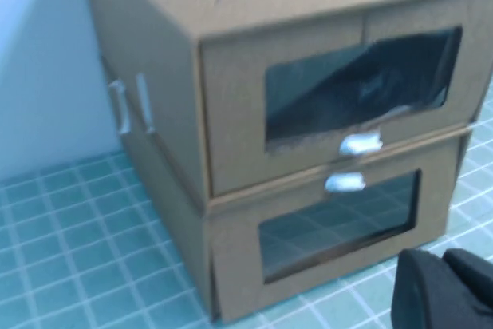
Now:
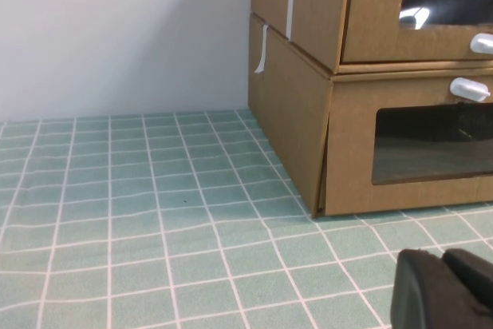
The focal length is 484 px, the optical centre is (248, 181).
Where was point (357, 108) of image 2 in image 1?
[237, 229]
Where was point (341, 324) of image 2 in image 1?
out of view
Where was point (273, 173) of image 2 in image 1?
[162, 257]
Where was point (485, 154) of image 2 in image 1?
[366, 222]
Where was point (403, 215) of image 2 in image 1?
[300, 298]
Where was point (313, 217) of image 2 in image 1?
[211, 321]
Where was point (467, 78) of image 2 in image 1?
[341, 174]
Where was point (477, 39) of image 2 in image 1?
[345, 143]
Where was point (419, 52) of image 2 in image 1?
[290, 166]
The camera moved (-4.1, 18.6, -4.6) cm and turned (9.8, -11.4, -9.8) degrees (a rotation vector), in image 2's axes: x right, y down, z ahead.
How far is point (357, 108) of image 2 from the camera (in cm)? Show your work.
Same point in image 1: (237, 229)
Lens distortion: small
With the camera's turn undone = (237, 229) rotated by (-9.8, 11.4, 9.8) degrees = (319, 322)
Parallax in y = 322 - 108 = 214 px
Pixels from centre = 322 - 181 = 141 px
Depth = (focal length * move down - pixels from centre * move ahead) / parallax = (484 * 18.6 - 141 * (-4.6)) / 214 = (9002.4 - (-648.6)) / 214 = 9651 / 214 = 45.1 cm
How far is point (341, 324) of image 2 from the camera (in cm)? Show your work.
Same point in image 1: out of view, so can't triangulate
Estimated depth ≈ 36.4 cm
